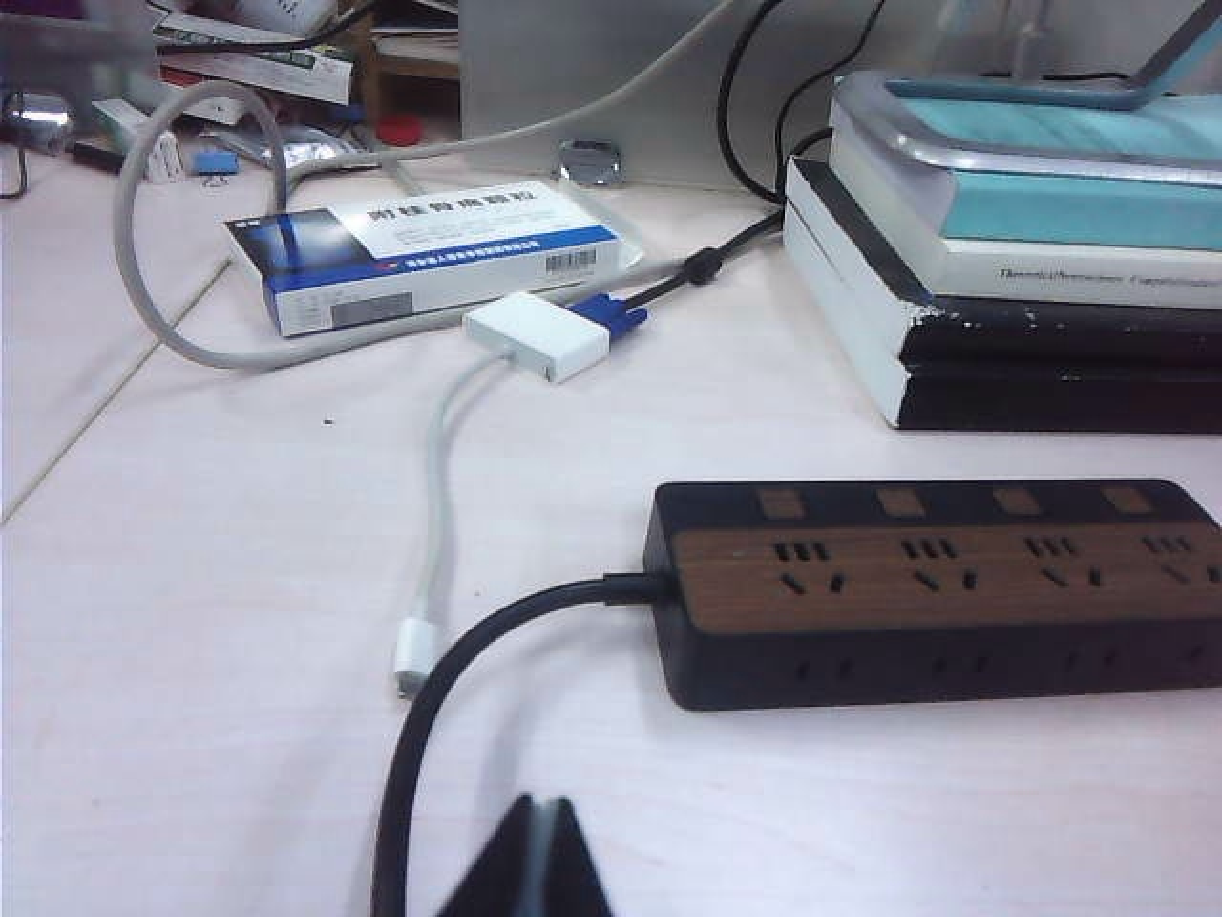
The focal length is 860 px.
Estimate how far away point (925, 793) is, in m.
0.243
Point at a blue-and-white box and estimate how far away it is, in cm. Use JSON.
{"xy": [340, 266], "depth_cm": 43.0}
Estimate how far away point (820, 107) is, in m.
0.585
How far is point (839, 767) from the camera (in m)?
0.248
